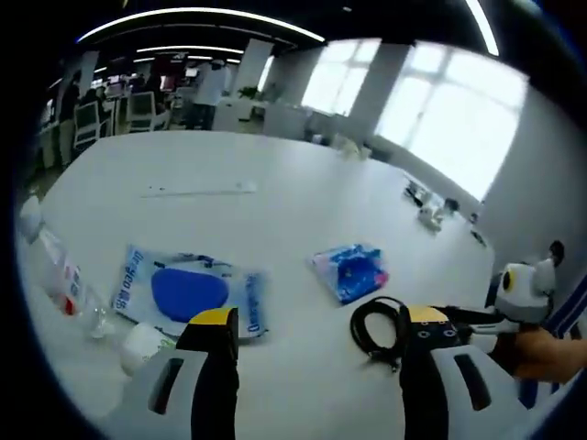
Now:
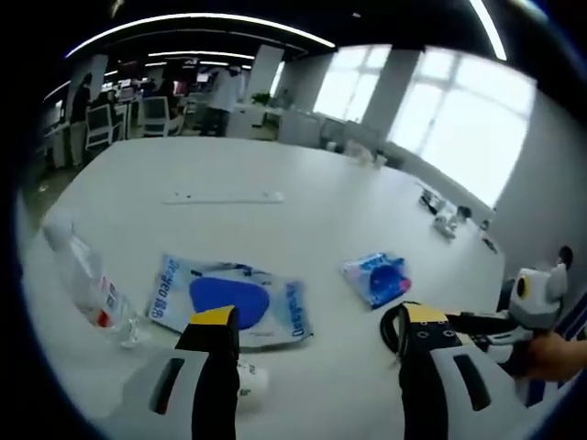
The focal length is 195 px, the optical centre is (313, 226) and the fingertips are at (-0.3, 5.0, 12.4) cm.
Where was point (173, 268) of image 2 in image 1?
[136, 259]
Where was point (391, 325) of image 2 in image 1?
[362, 322]
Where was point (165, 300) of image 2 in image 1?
[128, 291]
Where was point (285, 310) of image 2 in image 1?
[244, 303]
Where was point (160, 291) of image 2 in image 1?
[124, 282]
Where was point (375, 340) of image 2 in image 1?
[344, 337]
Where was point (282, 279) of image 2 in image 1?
[243, 270]
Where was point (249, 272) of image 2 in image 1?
[209, 264]
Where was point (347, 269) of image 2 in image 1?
[316, 260]
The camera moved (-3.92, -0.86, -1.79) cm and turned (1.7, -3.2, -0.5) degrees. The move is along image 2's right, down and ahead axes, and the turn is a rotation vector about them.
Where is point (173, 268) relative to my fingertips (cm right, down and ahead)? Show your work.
Match in image 1: (136, 259)
Lens distortion: too large to triangulate
Estimated depth ≈ 21.5 cm
Right of the camera ≈ -19.5 cm
Down from the camera ≈ 5.8 cm
From the fingertips = (right, down, depth) - fingertips = (-19.5, 5.8, 21.5) - (-0.3, 5.0, 12.4) = (-19.2, 0.8, 9.1) cm
Between the fingers? no
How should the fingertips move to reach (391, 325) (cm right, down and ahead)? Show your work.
Match in image 1: (362, 322)
Lens distortion: too large to triangulate
Estimated depth ≈ 26.6 cm
Right of the camera ≈ 12.5 cm
Down from the camera ≈ 16.0 cm
From the fingertips = (right, down, depth) - fingertips = (12.5, 16.0, 26.6) - (-0.3, 5.0, 12.4) = (12.8, 11.0, 14.2) cm
Between the fingers? no
